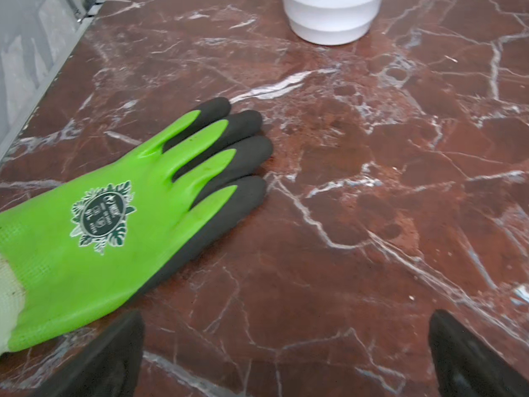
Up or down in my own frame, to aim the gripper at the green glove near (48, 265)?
down

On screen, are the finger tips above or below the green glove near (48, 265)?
below

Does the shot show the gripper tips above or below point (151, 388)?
above

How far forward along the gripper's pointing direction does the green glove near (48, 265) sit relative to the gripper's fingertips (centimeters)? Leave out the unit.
6.1

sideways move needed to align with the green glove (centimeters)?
left by 14.1

